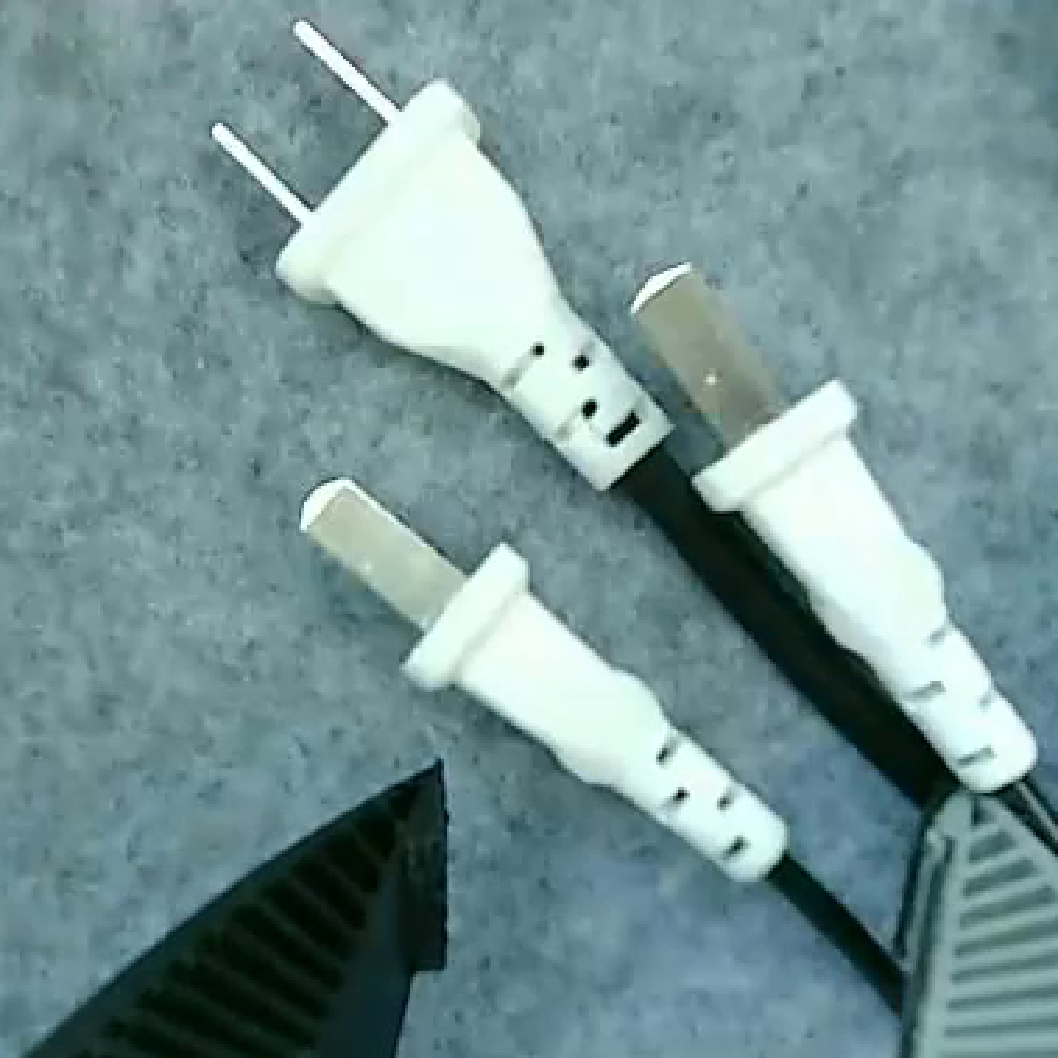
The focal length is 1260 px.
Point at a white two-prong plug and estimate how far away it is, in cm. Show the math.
Position in the image: (422, 244)
Edges: (355, 316), (523, 210)
Size in the image = sqrt((523 - 355)^2 + (316 - 210)^2) = 199 px
Actual size: about 1.9 cm
Distance = focal length * actual size / size in the image = 1260 * 1.9 / 199 = 12.0 cm
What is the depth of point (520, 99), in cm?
12.7
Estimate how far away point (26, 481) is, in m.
0.14
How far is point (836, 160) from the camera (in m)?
0.12
